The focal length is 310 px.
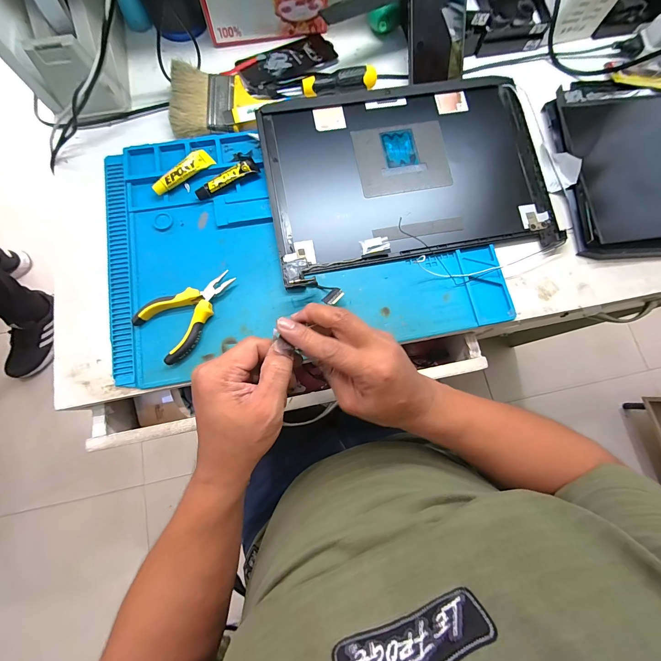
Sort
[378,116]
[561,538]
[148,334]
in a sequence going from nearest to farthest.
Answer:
[561,538]
[148,334]
[378,116]

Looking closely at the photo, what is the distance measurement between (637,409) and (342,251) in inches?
48.83

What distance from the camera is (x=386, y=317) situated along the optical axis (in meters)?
0.371

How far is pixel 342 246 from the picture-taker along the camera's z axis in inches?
15.19

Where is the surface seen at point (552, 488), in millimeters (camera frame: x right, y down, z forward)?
(222, 158, 305)

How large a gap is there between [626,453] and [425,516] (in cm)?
117.0

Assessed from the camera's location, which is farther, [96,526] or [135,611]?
[96,526]

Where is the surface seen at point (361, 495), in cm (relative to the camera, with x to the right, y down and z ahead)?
(3.0, 15.8, 29.1)

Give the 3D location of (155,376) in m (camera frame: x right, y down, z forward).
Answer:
(-0.200, 0.053, 0.349)

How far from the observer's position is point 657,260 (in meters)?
0.392

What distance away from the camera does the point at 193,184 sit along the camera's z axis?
400mm

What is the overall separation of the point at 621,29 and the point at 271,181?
63.9 centimetres

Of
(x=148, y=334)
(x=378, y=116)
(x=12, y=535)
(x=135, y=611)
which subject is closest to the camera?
(x=135, y=611)

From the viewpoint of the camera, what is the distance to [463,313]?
14.72 inches

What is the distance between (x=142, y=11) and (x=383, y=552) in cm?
73.7

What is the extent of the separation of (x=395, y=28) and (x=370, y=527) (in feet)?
2.242

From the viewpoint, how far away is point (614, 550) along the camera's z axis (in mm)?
203

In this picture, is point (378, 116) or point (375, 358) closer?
point (375, 358)

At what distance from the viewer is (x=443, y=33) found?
0.406 metres

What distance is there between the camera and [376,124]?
41.7cm

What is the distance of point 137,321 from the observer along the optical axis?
1.164 feet

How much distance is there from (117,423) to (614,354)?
1.439 meters

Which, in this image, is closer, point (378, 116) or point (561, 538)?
point (561, 538)
